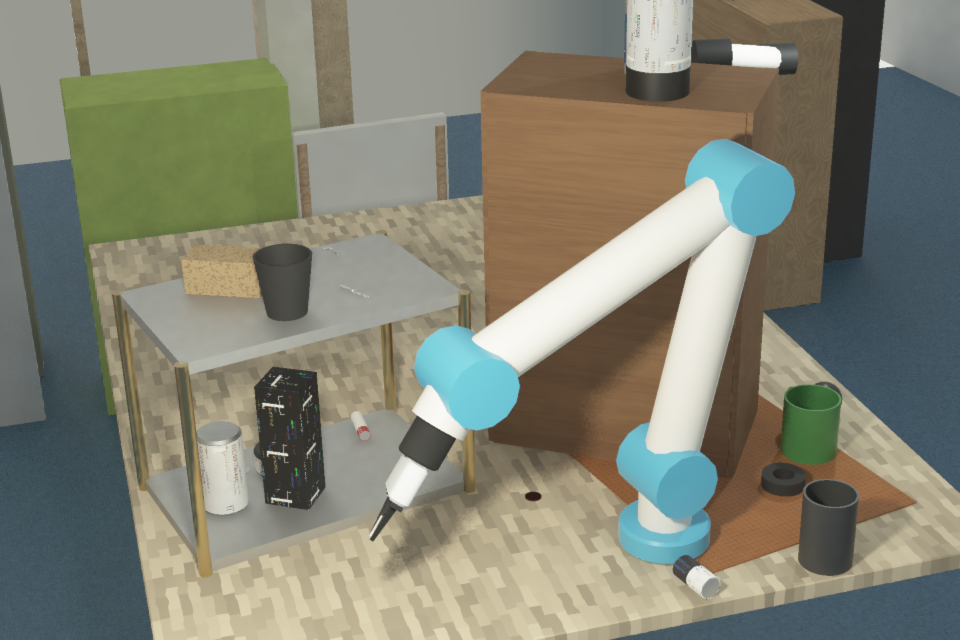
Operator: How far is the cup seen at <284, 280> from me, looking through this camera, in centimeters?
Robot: 205 cm
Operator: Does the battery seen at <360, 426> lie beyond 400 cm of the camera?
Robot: no
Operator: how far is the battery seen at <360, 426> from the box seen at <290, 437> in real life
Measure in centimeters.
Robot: 24 cm
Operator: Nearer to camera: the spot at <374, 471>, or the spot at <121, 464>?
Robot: the spot at <374, 471>
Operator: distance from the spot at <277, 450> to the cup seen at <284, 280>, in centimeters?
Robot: 28 cm
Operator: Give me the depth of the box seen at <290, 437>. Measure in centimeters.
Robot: 217 cm
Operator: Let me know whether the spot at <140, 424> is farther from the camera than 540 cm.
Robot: no
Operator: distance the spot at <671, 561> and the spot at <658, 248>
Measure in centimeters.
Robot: 45 cm
